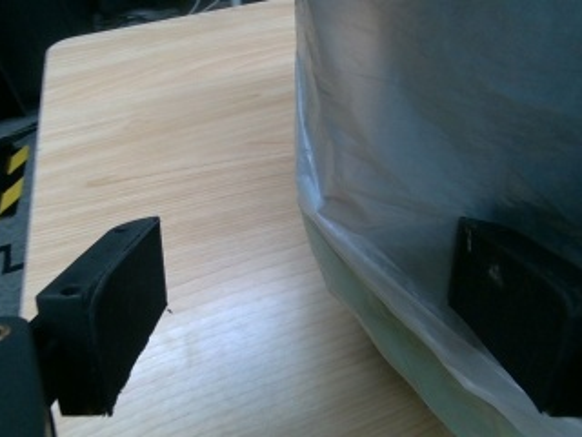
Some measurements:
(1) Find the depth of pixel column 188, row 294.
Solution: 8.4 in.
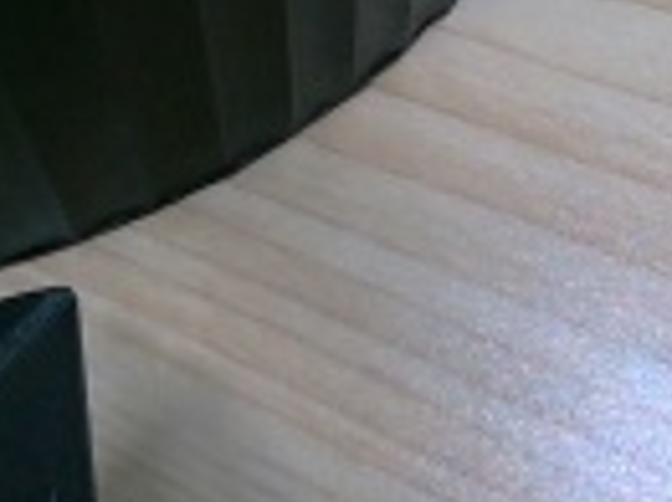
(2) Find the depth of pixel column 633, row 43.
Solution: 5.1 in.
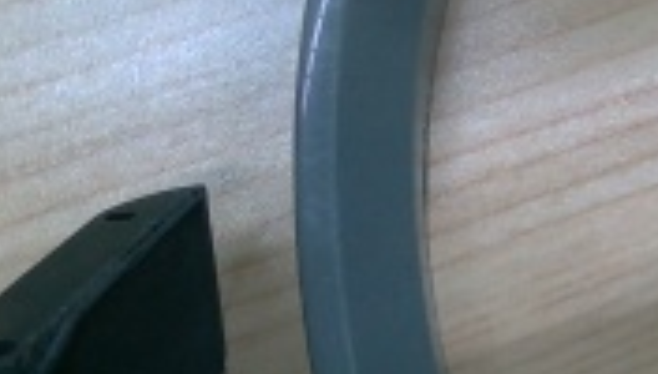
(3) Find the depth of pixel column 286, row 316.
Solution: 4.1 in.
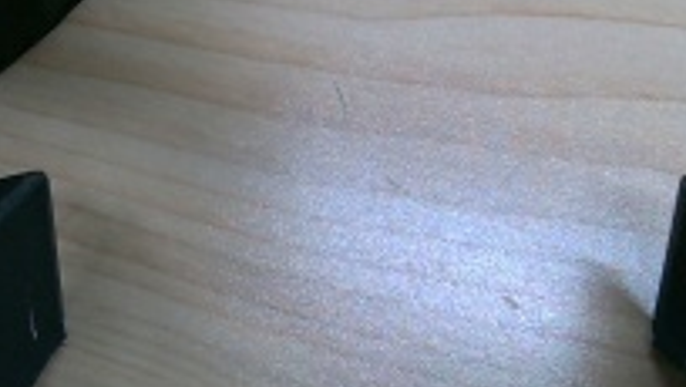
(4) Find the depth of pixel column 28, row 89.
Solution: 4.5 in.
